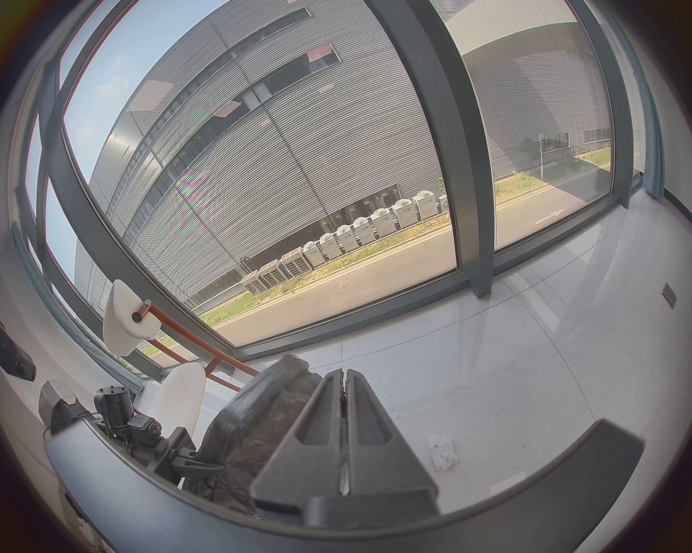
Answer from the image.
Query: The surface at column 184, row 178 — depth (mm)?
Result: Roughly 507mm.
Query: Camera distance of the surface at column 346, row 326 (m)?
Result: Roughly 0.859m.
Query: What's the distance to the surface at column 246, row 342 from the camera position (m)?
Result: Roughly 1.084m.
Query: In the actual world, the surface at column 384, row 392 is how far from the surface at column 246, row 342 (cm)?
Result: Roughly 91.1cm.
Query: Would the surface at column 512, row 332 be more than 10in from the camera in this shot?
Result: Yes.
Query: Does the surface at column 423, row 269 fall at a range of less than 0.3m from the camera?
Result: No.
